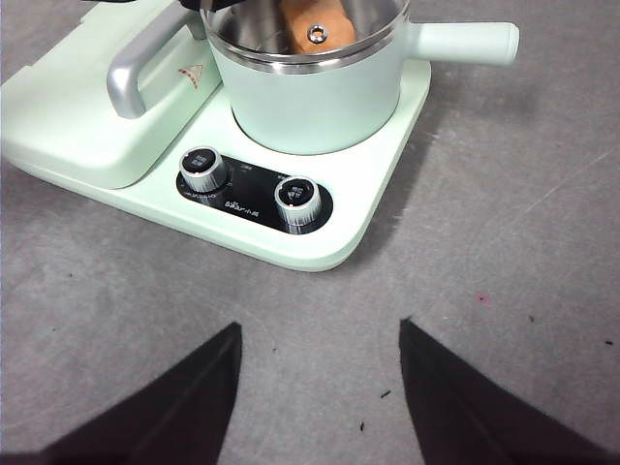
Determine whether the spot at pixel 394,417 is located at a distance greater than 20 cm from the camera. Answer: yes
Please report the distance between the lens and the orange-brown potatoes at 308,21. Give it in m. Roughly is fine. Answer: 0.33 m
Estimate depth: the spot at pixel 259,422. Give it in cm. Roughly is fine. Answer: 30 cm
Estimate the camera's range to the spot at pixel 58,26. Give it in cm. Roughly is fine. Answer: 61 cm
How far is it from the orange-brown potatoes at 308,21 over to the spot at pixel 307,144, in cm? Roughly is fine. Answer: 9 cm
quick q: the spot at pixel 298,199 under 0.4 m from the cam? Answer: yes
